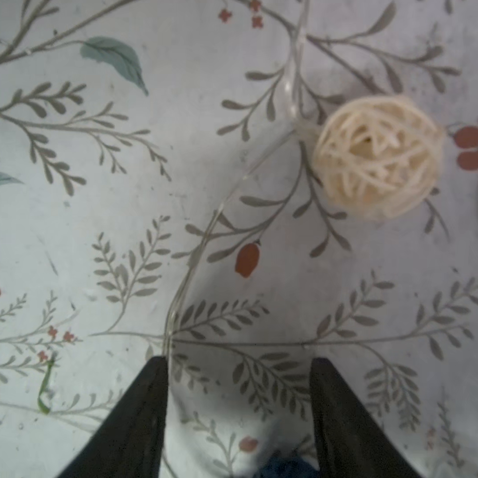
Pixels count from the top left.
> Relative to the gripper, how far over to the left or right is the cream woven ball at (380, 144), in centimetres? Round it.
right by 3
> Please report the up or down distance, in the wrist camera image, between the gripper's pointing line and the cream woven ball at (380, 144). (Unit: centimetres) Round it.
up by 7
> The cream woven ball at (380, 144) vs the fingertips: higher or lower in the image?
higher
